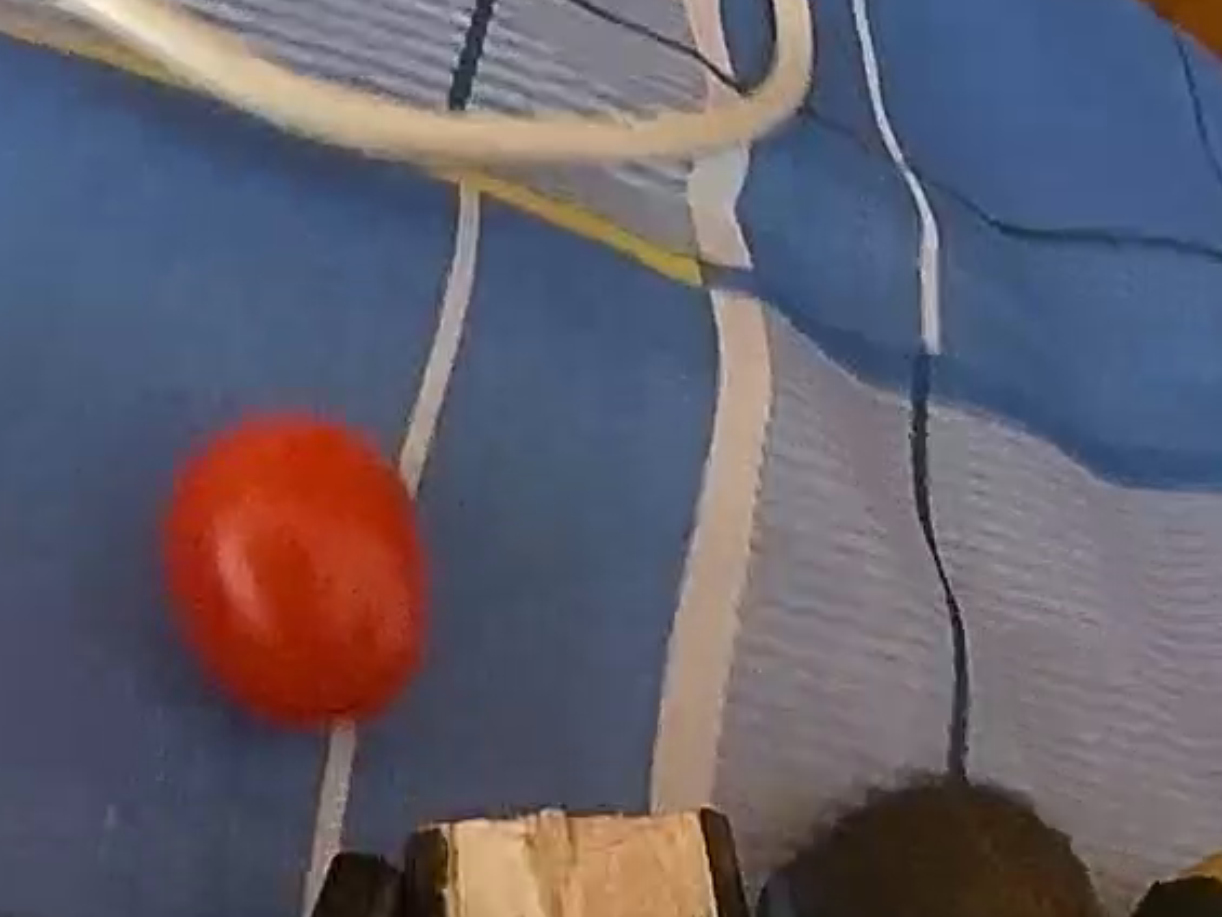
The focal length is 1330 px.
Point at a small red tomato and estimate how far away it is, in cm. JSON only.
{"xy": [293, 535], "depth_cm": 12.2}
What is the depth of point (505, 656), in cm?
14.4
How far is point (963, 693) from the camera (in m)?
0.169
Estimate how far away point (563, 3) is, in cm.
19.2
